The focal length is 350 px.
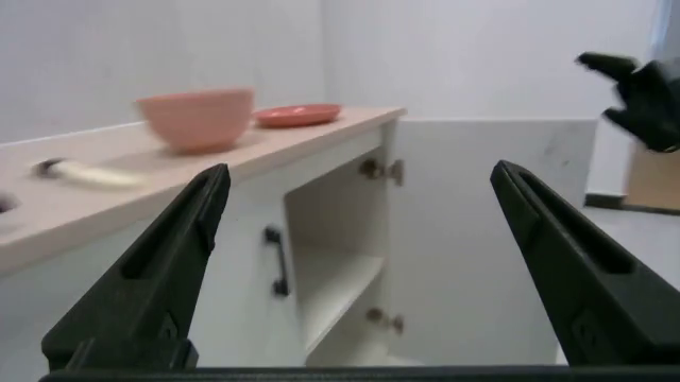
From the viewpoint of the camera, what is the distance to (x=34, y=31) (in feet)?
2.328

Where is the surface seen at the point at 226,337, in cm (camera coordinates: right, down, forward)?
(-14.0, 18.0, 43.9)

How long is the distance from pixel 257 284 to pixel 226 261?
0.072 m

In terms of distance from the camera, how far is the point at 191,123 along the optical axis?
43.1 cm

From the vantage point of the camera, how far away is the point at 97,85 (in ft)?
2.679

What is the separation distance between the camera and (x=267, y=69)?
1.321 m

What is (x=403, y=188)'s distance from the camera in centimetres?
81.7

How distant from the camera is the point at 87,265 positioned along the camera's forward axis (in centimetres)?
29.2

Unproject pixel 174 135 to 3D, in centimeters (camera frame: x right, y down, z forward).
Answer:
(-20.4, -7.7, 43.4)

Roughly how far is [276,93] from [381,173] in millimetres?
743

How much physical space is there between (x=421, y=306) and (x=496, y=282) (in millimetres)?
194

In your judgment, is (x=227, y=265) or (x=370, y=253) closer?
(x=227, y=265)

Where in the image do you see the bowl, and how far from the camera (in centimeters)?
(197, 115), 42.9 centimeters

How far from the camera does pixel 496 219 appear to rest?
752 millimetres

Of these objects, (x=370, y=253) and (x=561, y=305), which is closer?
(x=561, y=305)

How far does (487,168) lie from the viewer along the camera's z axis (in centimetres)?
72.7

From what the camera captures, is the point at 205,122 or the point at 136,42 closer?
the point at 205,122

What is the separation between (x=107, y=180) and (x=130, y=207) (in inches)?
3.21
